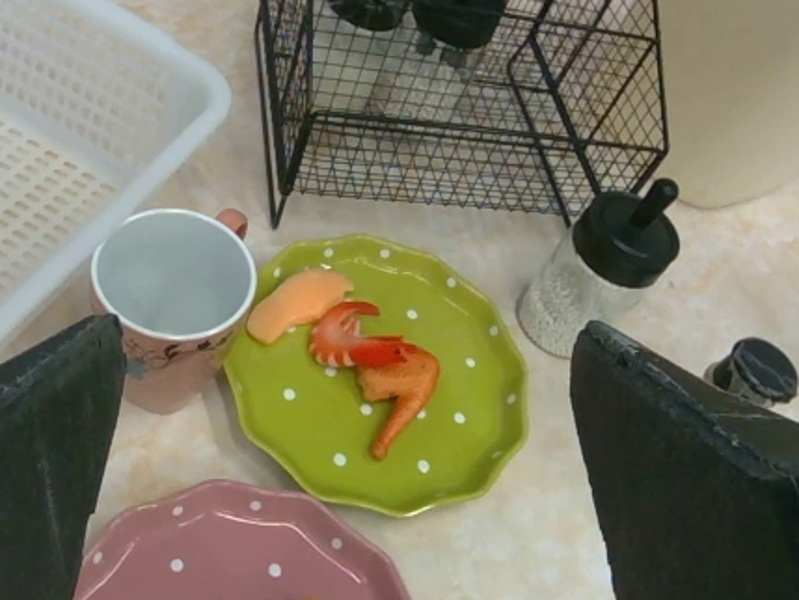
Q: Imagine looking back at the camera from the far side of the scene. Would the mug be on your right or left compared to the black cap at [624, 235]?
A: Right.
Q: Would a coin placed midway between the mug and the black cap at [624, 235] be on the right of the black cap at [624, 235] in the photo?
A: No.
